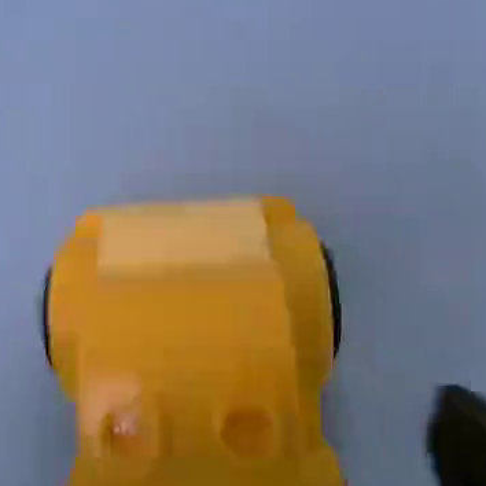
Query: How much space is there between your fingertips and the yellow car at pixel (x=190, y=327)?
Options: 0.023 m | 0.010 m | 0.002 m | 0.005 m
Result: 0.023 m
